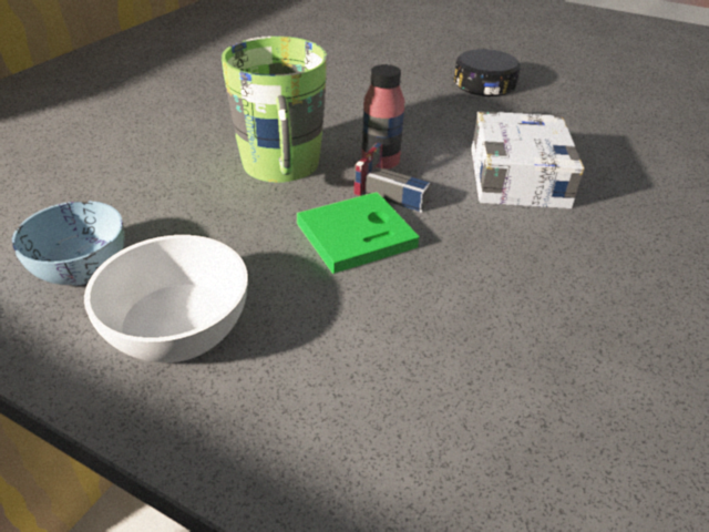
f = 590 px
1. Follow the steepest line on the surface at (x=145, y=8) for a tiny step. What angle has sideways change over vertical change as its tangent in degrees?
0°.
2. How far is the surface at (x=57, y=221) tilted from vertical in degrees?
12°.
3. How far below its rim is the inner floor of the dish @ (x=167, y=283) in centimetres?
3.8 cm.
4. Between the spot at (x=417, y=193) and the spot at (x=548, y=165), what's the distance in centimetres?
12.7 cm.
